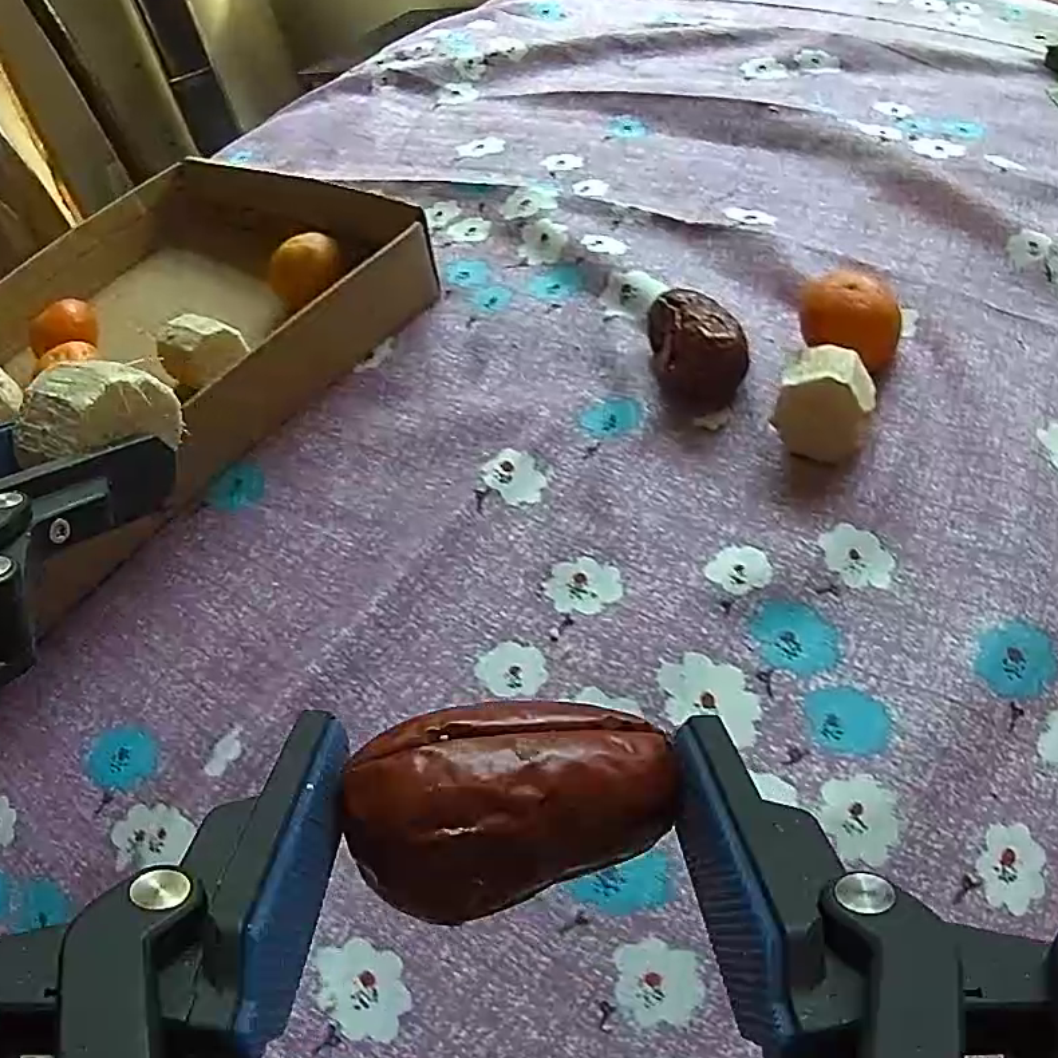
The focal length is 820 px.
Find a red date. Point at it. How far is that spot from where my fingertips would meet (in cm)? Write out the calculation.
Where the fingertips would meet: pixel (510, 745), depth ~ 12.9 cm
Red date: pixel (510, 808), depth ~ 10.1 cm
Ahead = object depth - fingertip depth = 10.1 - 12.9 = -2.8 cm
Right of the fingertips ~ 0.0 cm
Down from the fingertips ~ 0.1 cm
Straight-line distance = sqrt(ahead**2 + right**2 + down**2) = sqrt((-2.8)**2 + 0.0**2 + 0.1**2) = 2.8 cm
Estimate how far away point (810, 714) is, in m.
0.183
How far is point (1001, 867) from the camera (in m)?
0.146
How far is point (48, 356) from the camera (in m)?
0.297
